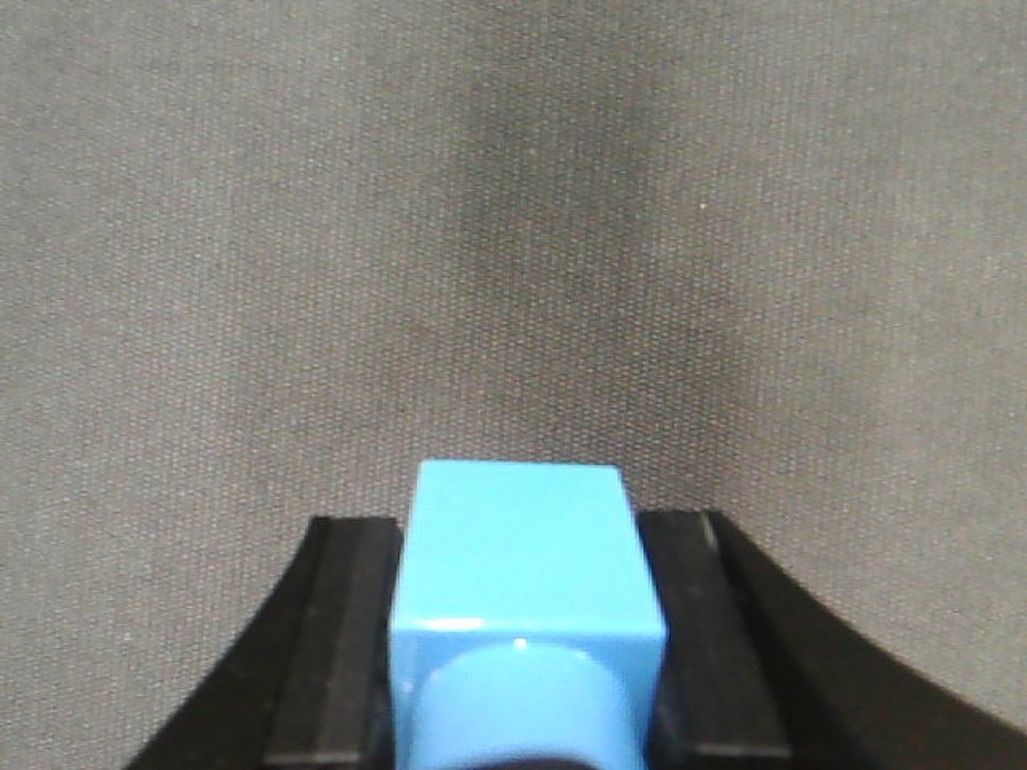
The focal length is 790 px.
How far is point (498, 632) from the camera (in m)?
0.080
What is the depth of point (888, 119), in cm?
20.9
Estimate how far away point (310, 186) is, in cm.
21.6
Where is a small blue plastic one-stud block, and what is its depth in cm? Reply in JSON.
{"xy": [530, 632], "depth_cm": 8.0}
